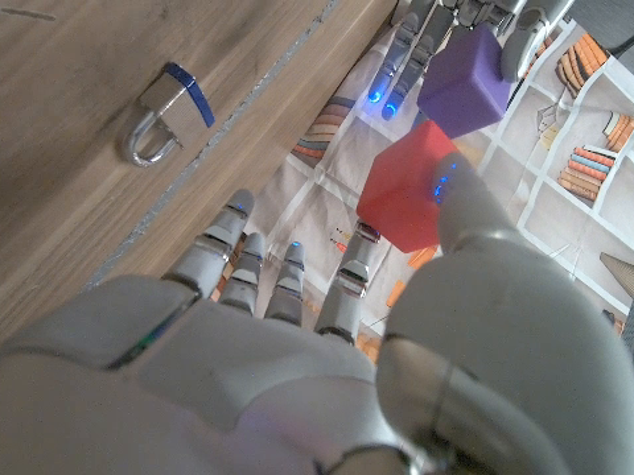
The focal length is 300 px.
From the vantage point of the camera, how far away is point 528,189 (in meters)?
0.684

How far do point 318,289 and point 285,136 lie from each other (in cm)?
27.9

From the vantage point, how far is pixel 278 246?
59.4 cm

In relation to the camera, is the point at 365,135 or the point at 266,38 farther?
the point at 365,135

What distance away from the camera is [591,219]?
68.5cm

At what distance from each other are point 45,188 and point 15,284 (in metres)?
0.076

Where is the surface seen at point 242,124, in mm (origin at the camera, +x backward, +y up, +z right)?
(-387, 134, -96)

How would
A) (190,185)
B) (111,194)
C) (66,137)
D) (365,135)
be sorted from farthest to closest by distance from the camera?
(365,135)
(190,185)
(111,194)
(66,137)

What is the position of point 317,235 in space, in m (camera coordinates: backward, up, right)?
(-0.613, 0.003, 0.002)

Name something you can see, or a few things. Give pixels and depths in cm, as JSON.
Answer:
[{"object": "purple block", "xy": [466, 79], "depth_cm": 17.2}, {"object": "red block", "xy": [414, 186], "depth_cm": 12.4}]

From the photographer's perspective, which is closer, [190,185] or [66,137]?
[66,137]

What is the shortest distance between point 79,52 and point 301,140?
1.691 feet

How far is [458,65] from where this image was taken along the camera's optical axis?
181 millimetres

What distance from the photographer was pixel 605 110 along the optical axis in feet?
2.473

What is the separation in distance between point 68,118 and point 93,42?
4.4 cm

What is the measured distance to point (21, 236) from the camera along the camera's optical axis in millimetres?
203

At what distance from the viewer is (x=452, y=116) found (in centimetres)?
19.9

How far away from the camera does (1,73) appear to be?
0.148 metres
